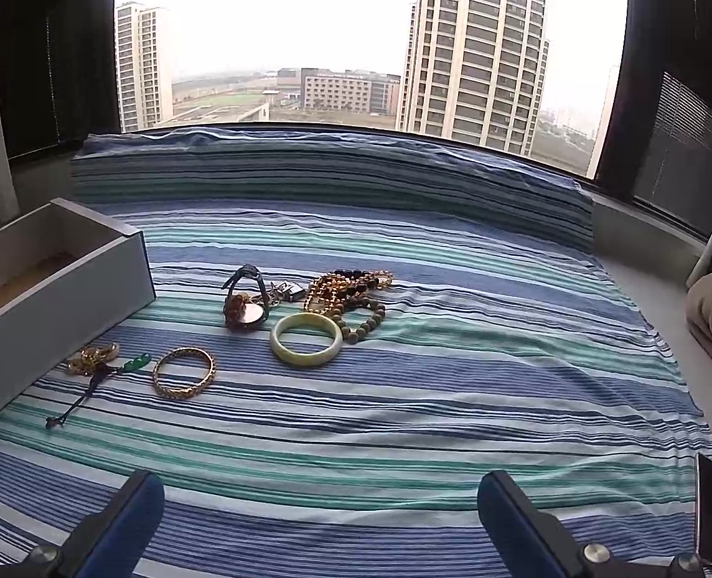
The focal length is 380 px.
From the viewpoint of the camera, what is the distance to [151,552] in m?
0.196

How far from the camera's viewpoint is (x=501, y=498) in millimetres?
88

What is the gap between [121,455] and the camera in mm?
259

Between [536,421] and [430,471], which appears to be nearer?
[430,471]

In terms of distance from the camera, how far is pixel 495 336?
44.8 cm

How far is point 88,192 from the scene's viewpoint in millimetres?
712

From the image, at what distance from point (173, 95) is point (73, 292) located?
0.678 m

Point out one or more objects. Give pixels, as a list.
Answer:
- gold bangle [183,372]
- pale jade bangle [306,338]

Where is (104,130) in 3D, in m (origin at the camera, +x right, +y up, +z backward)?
(-0.628, 0.452, -0.783)

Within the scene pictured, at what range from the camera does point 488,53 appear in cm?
73.3

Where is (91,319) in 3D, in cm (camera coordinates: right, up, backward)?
(-30.0, -2.3, -36.1)

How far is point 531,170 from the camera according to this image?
29.73 inches

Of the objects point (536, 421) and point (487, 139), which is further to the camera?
point (487, 139)

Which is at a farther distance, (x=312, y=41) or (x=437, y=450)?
(x=312, y=41)

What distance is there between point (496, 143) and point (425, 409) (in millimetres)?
751

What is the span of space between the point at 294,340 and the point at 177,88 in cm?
75.9

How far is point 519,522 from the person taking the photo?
0.076 meters
